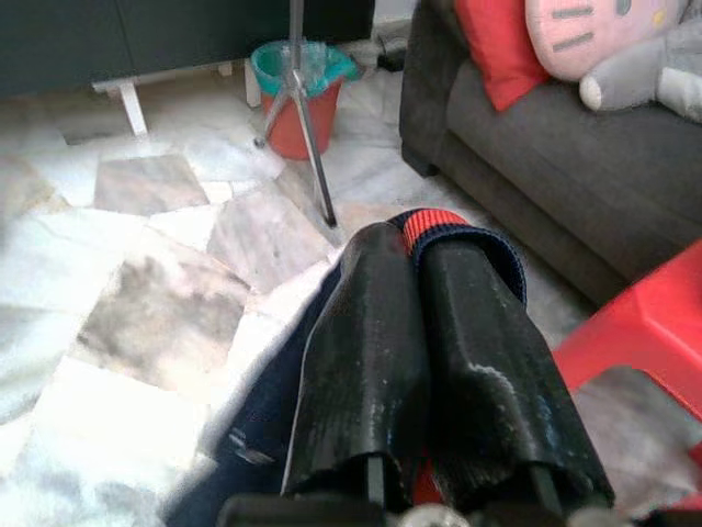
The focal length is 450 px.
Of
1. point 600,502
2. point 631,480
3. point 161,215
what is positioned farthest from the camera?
point 161,215

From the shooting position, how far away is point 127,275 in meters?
0.978

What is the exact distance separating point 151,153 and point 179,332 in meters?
0.618

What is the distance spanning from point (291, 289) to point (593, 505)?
0.957 m

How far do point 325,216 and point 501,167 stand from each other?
0.447 meters

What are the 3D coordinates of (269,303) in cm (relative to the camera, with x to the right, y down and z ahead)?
(-18.4, 9.9, 97.3)

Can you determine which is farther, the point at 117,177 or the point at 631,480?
the point at 117,177

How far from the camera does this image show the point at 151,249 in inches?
40.68

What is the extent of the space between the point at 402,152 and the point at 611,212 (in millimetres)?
650

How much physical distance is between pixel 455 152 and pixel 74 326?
0.974 meters

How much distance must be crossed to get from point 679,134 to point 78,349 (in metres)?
1.213

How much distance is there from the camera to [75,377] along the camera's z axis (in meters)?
0.820

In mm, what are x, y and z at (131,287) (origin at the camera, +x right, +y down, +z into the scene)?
(-485, 62, 960)

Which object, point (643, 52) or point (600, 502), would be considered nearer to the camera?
point (600, 502)

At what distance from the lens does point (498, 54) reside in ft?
2.960

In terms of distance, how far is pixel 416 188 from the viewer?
1.290 metres

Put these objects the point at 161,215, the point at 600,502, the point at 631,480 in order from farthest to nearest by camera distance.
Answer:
the point at 161,215 → the point at 631,480 → the point at 600,502

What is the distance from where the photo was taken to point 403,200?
1.247 metres

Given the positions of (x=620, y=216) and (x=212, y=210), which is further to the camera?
(x=212, y=210)

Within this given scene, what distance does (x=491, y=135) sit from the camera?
101.4 cm

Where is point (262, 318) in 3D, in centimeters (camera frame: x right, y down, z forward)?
(-19.3, 12.9, 94.4)

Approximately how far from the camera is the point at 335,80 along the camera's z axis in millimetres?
1128

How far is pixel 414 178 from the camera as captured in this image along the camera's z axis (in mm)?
1320
